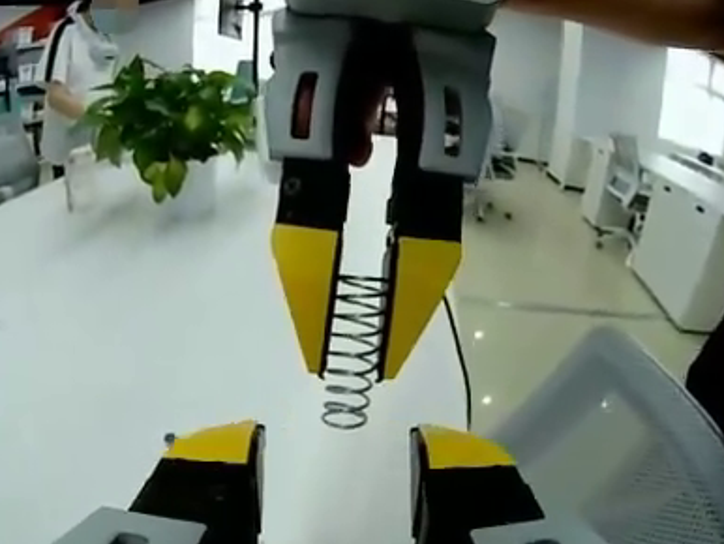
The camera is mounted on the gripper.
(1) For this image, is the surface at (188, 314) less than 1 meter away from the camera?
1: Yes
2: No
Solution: 1
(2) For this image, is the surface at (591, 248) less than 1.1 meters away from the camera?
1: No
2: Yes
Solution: 1
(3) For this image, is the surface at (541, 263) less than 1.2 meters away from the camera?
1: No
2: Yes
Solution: 1
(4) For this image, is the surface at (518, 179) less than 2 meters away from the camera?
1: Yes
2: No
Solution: 2
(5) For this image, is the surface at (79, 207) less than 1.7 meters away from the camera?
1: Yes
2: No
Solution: 1
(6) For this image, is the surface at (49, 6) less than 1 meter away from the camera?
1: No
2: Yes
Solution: 1
